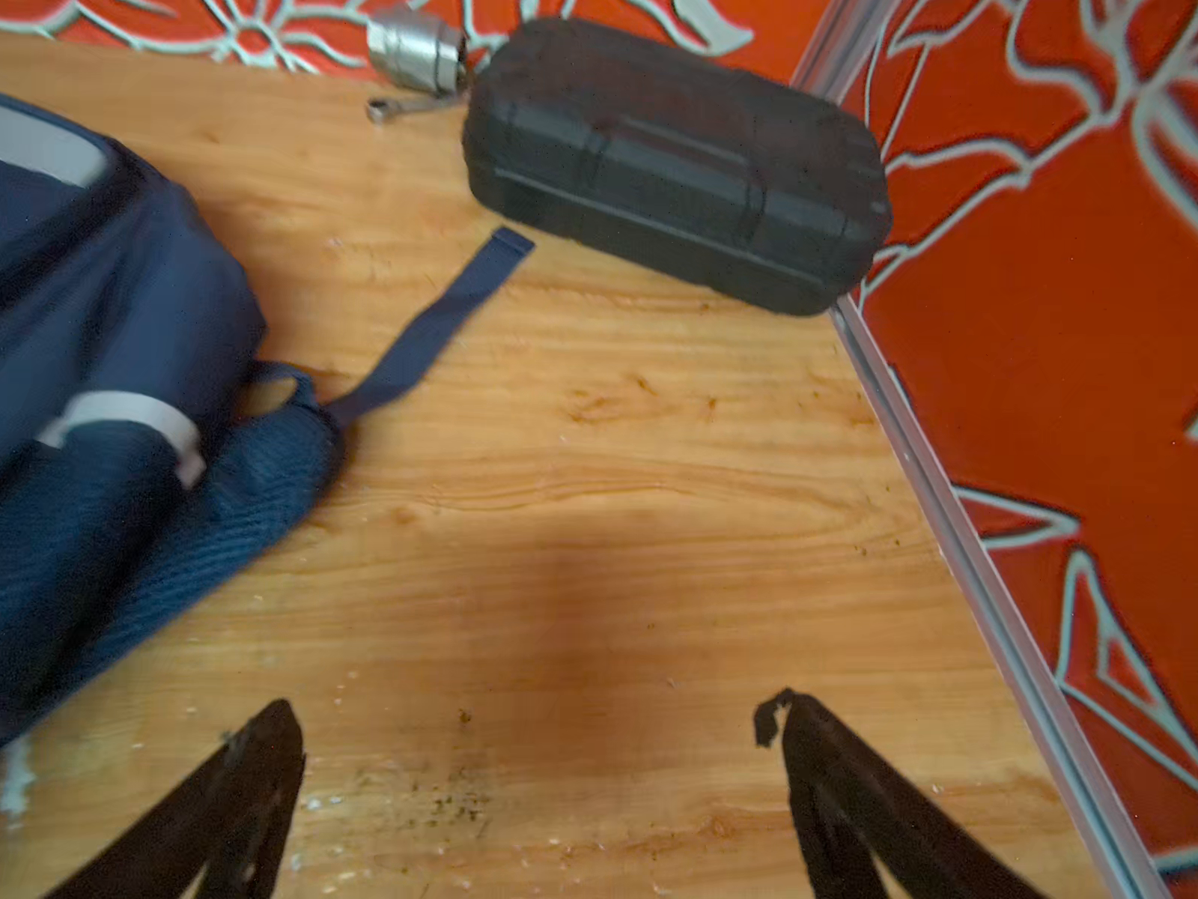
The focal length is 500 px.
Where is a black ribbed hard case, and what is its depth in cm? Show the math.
Location: (672, 163)
Opposite edges: (469, 90), (887, 236)
Size in pixels = sqrt((887 - 469)^2 + (236 - 90)^2) = 443 px
True size ≈ 24.0 cm
Depth = focal length * true size / size in pixels = 500 * 24.0 / 443 = 27.1 cm
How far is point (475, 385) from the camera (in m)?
0.257
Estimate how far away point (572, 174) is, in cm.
28.7
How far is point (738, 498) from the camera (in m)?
0.247
